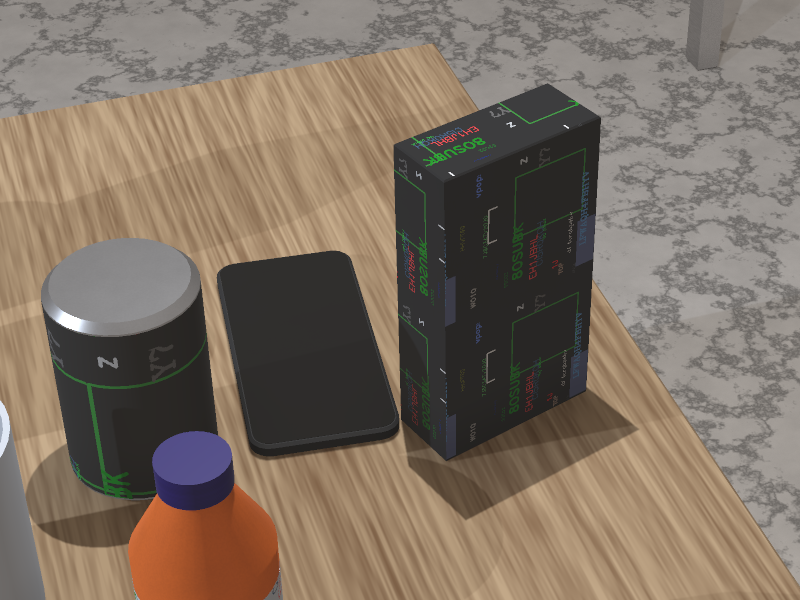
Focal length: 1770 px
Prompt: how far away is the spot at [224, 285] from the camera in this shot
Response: 98.8 cm

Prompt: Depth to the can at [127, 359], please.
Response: 80.6 cm

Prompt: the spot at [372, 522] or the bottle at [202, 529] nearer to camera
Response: the bottle at [202, 529]

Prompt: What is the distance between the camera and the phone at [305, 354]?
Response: 93.8 cm

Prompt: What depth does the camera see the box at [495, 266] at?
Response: 82.8 cm

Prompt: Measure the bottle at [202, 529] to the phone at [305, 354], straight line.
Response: 27.7 cm

